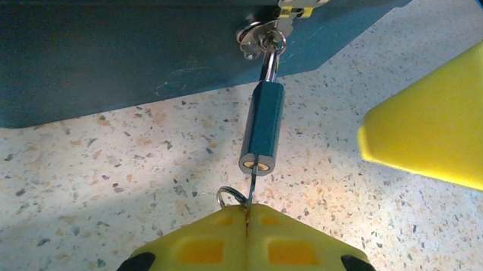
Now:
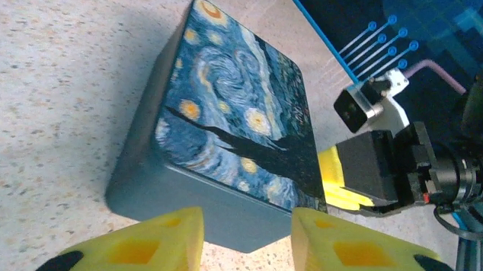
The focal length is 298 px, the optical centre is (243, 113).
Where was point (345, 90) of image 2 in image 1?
out of view
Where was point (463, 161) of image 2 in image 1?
out of view
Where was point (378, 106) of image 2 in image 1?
out of view
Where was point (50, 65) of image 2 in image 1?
out of view
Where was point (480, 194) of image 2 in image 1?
out of view
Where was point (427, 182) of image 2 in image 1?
out of view
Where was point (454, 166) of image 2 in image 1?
out of view
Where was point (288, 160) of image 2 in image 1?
moved
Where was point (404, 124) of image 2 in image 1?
out of view
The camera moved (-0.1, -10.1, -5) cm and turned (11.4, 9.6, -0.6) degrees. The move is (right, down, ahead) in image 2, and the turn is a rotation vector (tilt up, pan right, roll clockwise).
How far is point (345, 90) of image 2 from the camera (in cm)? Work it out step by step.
Match in image 1: out of view, so can't triangulate
Depth: about 30.4 cm
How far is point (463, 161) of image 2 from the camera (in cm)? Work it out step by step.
Match in image 1: out of view, so can't triangulate
Depth: about 25.2 cm
